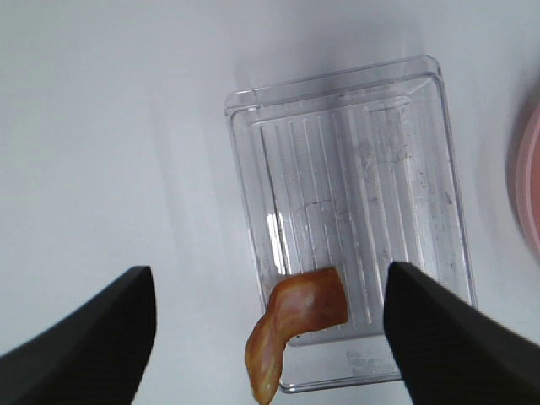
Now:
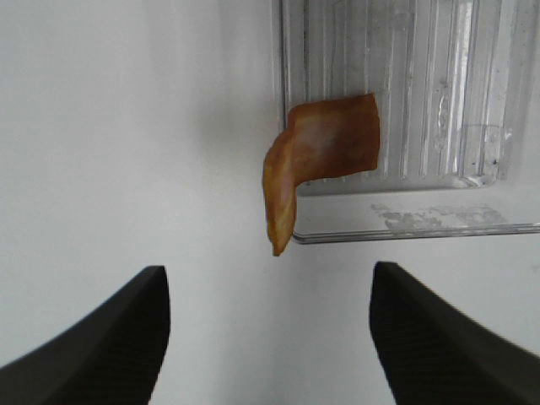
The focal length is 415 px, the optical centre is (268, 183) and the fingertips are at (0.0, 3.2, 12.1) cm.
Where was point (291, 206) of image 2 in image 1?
[275, 367]
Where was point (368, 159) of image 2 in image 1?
[339, 315]
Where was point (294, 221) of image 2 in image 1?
[278, 378]
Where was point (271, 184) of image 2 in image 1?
[251, 362]
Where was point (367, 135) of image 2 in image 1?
[335, 297]
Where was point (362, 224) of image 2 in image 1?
[336, 371]
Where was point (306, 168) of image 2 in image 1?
[293, 326]
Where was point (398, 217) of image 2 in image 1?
[364, 363]
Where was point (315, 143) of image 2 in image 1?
[299, 306]
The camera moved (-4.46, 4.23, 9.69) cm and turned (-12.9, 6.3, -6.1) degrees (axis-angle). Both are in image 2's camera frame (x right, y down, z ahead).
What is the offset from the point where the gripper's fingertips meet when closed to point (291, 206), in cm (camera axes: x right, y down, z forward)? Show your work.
Match in image 1: (275, 367)
Lens distortion: small
Corrected for the turn = (275, 367) rotated by (12.9, -6.3, 6.1) degrees = (217, 262)
Parallax in x = 217 - 291 = -74 px
Pixels from centre = 217 - 268 = -51 px
Depth = (focal length * move right - pixels from centre * move ahead) / parallax = (415 * (-4.46) - (-51) * 9.69) / (-74) = (-1850.9 - (-494.19)) / (-74) = -1356.71 / (-74) = 18.3 cm
Right of the camera = (x - centre x) * depth / focal length = (291 - 268) * 18.3 / 415 = 1.0 cm
Down from the camera = (y - centre y) * depth / focal length = (206 - 183) * 18.3 / 415 = 1.0 cm
From the fingertips = (right, down, depth) - fingertips = (1.0, 1.0, 18.3) - (0.0, 3.2, 12.1) = (1.0, -2.2, 6.2) cm
Between the fingers? no
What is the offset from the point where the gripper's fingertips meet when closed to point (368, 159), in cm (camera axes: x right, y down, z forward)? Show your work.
Match in image 1: (339, 315)
Lens distortion: small
Corrected for the turn = (339, 315) rotated by (12.9, -6.3, 6.1) degrees = (282, 221)
Parallax in x = 282 - 368 = -86 px
Pixels from centre = 282 - 268 = 14 px
Depth = (focal length * move right - pixels from centre * move ahead) / parallax = (415 * (-4.46) - 14 * 9.69) / (-86) = (-1850.9 - 135.66) / (-86) = -1986.56 / (-86) = 23.1 cm
Right of the camera = (x - centre x) * depth / focal length = (368 - 268) * 23.1 / 415 = 5.6 cm
Down from the camera = (y - centre y) * depth / focal length = (159 - 183) * 23.1 / 415 = -1.3 cm
From the fingertips = (right, down, depth) - fingertips = (5.6, -1.3, 23.1) - (0.0, 3.2, 12.1) = (5.6, -4.5, 11.0) cm
Between the fingers? no
